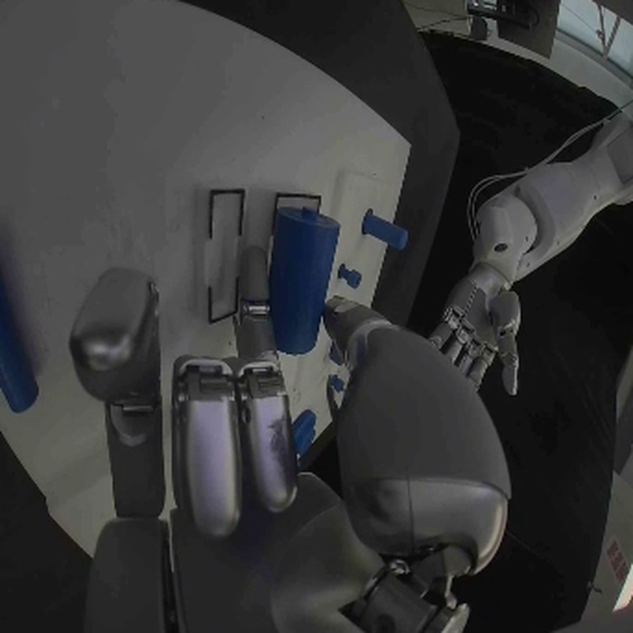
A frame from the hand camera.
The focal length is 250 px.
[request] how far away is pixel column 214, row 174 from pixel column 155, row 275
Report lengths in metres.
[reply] 0.048 m
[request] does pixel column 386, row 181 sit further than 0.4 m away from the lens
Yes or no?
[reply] no
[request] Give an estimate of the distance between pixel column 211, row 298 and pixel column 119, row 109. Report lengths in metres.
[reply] 0.082 m
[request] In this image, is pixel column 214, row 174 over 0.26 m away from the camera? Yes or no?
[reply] no
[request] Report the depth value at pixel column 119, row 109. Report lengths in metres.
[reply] 0.063 m
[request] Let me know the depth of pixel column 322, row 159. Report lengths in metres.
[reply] 0.165 m
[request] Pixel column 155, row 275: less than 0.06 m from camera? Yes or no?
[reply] no
